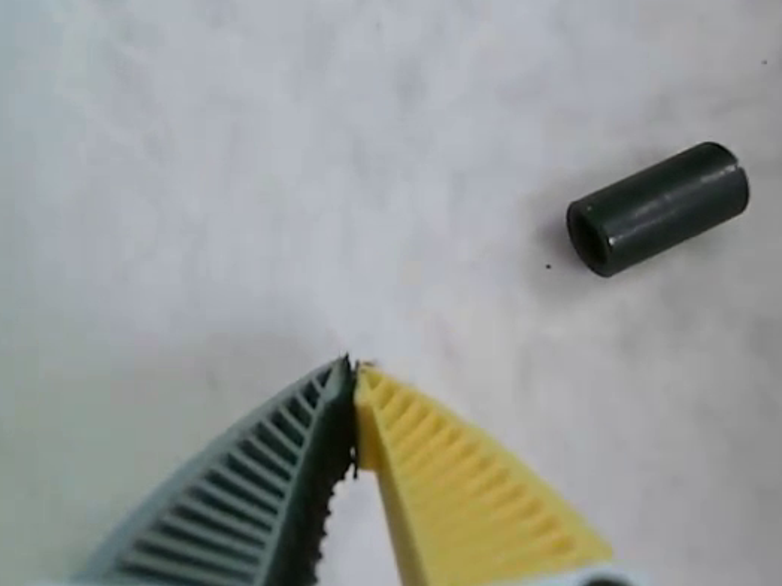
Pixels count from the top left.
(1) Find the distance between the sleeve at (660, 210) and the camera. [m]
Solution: 0.145 m
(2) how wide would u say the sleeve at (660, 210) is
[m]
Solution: 0.018 m
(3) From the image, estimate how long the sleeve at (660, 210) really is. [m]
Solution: 0.039 m
